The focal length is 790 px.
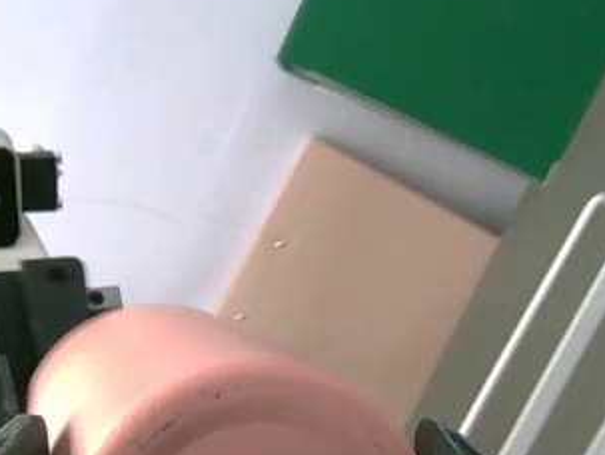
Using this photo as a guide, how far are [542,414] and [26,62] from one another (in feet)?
1.920

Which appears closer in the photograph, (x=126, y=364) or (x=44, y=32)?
(x=126, y=364)

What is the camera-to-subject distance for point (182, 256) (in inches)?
32.39

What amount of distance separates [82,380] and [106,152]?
682 mm

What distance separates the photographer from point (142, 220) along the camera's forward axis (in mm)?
812

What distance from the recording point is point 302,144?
82.7cm

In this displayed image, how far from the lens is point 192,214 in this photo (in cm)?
81.9

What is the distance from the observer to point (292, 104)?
32.31 inches

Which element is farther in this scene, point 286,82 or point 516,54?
point 286,82

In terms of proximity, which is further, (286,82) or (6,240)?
(286,82)

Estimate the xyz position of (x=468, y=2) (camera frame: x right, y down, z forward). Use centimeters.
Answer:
(15.0, -20.2, 75.1)

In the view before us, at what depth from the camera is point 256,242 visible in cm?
81.4

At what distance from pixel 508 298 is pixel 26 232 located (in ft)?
1.760

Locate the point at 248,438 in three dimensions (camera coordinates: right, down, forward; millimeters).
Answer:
(-8, 32, 117)

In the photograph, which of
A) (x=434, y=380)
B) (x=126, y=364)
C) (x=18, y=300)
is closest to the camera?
(x=126, y=364)

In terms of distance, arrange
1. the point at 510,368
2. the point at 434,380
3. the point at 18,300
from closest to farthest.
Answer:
the point at 18,300
the point at 510,368
the point at 434,380

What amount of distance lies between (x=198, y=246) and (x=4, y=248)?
20.76 inches

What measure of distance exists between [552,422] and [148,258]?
17.02 inches

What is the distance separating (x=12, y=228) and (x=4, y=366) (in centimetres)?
7.5

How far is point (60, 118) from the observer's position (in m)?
0.787

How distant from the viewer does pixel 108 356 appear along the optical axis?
145 millimetres

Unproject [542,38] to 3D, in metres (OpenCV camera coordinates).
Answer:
(0.220, -0.171, 0.758)

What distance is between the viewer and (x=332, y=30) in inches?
29.34
